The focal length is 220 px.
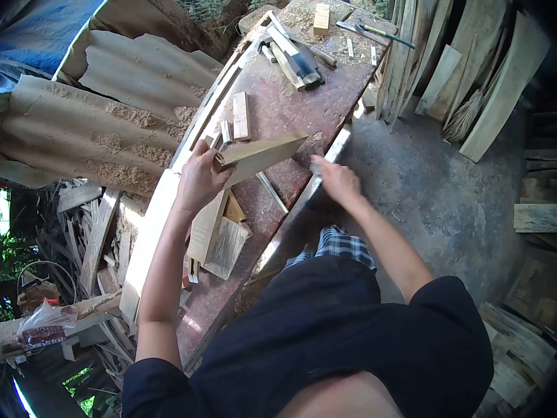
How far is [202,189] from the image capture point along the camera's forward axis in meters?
0.33

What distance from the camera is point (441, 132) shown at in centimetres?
107.9

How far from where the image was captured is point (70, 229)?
6.000 feet

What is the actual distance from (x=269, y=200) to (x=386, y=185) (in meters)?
0.86

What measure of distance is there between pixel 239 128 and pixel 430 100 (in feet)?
4.02

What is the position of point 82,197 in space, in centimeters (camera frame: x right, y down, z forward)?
(-243.6, -15.5, 182.4)

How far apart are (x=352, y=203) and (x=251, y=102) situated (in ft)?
1.74

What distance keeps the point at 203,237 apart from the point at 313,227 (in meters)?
0.89

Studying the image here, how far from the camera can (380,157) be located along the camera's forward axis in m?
1.19

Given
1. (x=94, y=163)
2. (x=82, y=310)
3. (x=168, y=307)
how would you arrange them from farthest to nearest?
(x=94, y=163)
(x=82, y=310)
(x=168, y=307)

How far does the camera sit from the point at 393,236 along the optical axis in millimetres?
360

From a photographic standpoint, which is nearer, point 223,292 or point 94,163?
point 223,292

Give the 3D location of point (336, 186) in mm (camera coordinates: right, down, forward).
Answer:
(127, -48, 453)

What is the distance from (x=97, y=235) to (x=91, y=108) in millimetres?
1316

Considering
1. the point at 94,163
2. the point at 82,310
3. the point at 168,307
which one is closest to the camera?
the point at 168,307

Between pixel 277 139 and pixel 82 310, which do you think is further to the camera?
pixel 82 310

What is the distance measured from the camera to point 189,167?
1.094 ft

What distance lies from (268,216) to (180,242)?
414 millimetres

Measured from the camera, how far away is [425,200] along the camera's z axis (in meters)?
1.12

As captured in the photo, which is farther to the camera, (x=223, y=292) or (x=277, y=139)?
(x=223, y=292)

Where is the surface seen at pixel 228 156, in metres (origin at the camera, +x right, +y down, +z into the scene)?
(-0.092, -0.098, 0.385)

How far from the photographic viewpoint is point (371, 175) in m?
1.21

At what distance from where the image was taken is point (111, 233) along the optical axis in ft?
5.05
